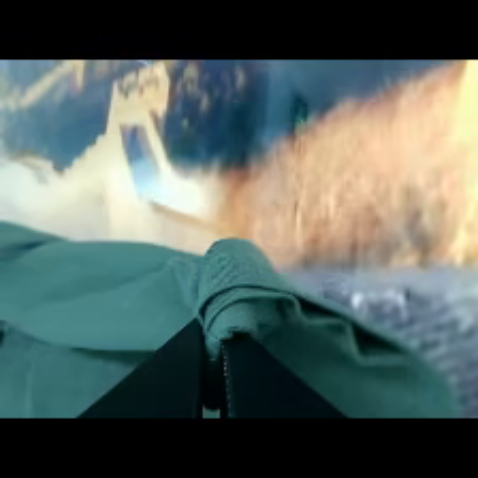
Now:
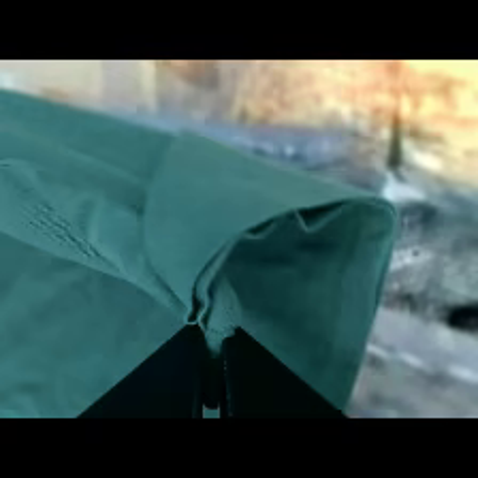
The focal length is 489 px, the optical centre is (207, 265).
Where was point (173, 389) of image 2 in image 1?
on the gripper
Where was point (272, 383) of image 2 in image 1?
on the gripper
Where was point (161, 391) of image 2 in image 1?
on the gripper
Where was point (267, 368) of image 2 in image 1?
on the gripper
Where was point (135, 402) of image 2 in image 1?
on the gripper
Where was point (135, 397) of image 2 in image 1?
on the gripper
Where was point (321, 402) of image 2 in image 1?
on the gripper
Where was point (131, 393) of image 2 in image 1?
on the gripper
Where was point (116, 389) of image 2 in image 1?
on the gripper
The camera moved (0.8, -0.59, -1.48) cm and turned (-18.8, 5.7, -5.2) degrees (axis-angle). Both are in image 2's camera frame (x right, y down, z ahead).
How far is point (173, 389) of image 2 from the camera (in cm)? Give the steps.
In image 1: it moves with the camera, so can't triangulate
Depth by eye ≈ 13.3 cm
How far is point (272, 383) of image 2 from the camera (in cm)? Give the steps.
In image 1: it moves with the camera, so can't triangulate
Depth by eye ≈ 13.8 cm
